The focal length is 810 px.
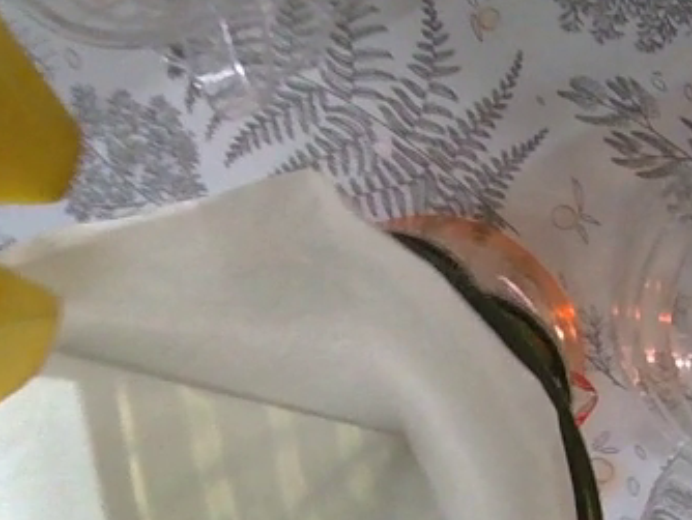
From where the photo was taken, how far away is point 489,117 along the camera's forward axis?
0.914ft

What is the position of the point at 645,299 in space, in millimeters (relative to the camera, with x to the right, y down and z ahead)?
(101, 13, 266)

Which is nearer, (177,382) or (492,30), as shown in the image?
(177,382)

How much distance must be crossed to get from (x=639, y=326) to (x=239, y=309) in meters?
0.187

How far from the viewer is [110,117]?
319 mm

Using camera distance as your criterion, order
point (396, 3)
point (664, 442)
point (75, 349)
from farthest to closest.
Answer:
1. point (396, 3)
2. point (664, 442)
3. point (75, 349)

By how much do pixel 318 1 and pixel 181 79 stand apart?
2.36 inches

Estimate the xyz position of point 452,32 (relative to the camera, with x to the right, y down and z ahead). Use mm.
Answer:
(38, -80, 281)

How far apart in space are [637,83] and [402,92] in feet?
0.264

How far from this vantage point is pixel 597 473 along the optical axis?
27.1 cm

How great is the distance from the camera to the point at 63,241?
121 mm

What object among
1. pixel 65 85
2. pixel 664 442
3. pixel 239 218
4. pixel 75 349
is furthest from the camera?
pixel 65 85

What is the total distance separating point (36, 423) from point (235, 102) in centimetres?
18.8

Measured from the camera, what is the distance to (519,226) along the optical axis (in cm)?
27.7

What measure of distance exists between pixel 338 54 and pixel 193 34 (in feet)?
0.181

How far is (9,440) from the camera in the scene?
0.139m

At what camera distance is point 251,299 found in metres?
0.118

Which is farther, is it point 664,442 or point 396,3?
point 396,3

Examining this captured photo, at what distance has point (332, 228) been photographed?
0.110 m

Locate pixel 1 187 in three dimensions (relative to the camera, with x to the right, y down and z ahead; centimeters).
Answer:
(-5.8, -1.2, 14.2)

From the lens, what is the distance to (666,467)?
0.870ft

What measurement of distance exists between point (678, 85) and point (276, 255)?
0.650ft

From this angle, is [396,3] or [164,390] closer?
[164,390]
